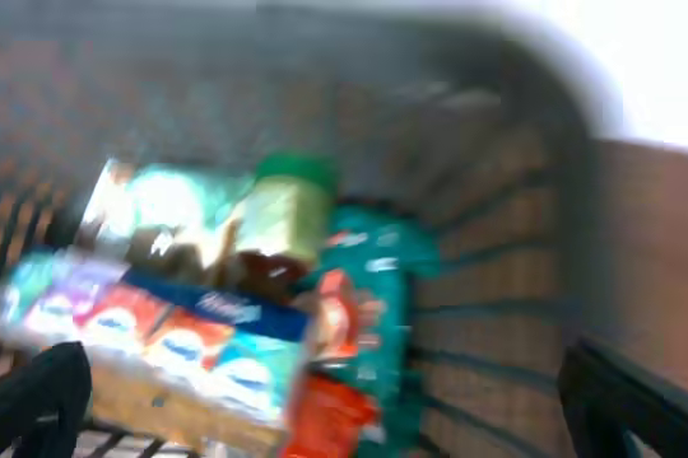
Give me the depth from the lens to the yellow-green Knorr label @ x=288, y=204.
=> 12.0 in
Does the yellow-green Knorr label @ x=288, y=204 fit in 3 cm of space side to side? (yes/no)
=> No
